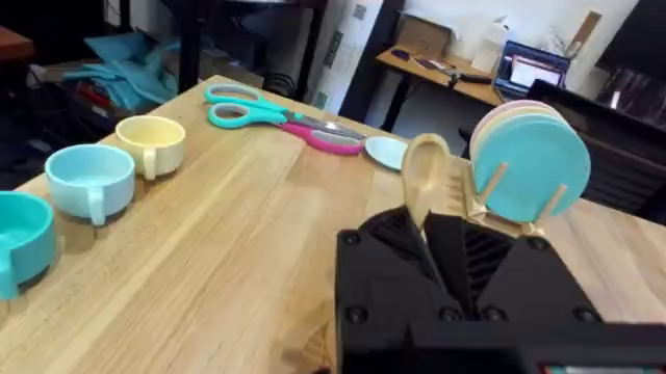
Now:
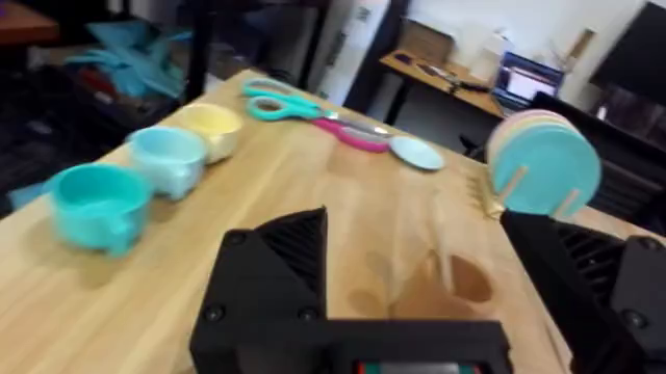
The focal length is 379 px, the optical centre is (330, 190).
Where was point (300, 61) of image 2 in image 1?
[298, 63]
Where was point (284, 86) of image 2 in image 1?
[252, 91]
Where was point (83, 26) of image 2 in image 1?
[83, 42]
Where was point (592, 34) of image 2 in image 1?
[599, 17]
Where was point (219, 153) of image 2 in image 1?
[154, 169]
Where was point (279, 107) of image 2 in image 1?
[243, 113]
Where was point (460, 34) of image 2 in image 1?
[460, 26]
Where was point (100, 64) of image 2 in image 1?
[96, 78]
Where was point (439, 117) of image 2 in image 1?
[442, 112]
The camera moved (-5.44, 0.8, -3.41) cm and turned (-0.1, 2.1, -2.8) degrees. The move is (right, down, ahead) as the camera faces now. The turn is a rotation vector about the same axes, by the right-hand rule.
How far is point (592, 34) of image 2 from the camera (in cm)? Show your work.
Match in image 1: (599, 17)
Lens distortion: small
Without the rotation = (599, 17) rotated by (0.1, -2.1, 2.8) degrees = (587, 33)
Shift in x = 587 - 592 = -5 px, too small to triangulate
Depth ≈ 178.3 cm
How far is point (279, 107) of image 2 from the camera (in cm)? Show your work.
Match in image 1: (243, 113)
Lens distortion: small
Without the rotation = (243, 113) rotated by (0.1, -2.1, 2.8) degrees = (232, 107)
Shift in x = 232 - 279 = -47 px
Pixels from centre = 232 - 330 = -98 px
Depth = (focal length · move right - pixels from centre · move ahead) / shift = (379 · (-5.44) - (-98) · (-3.41)) / (-47) = (-2061.76 - 334.18) / (-47) = -2395.94 / (-47) = 51.0 cm
